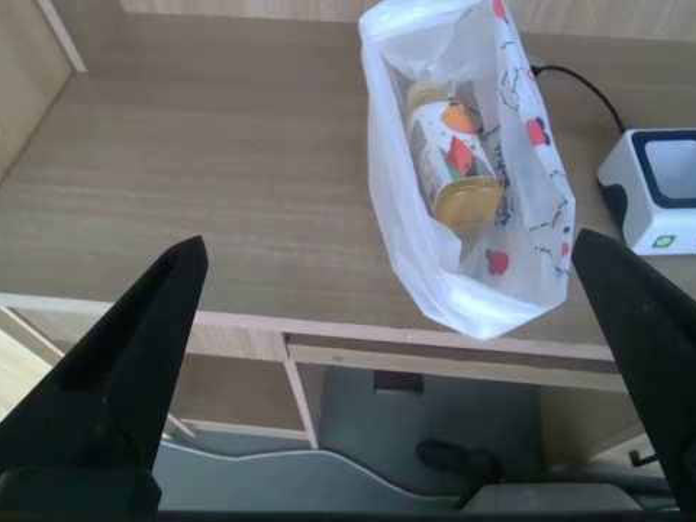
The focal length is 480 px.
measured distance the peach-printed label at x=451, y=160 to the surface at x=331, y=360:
252mm
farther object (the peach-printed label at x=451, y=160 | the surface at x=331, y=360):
the surface at x=331, y=360
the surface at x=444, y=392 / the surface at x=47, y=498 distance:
1093mm
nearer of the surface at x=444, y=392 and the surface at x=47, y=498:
the surface at x=47, y=498
